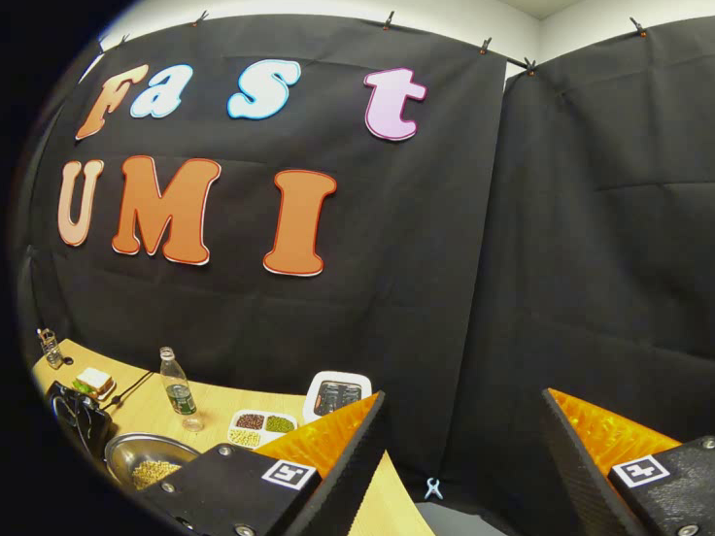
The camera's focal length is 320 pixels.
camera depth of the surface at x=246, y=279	82.8cm
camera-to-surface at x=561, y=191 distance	67.2cm
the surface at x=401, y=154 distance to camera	86.8cm
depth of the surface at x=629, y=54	39.0cm
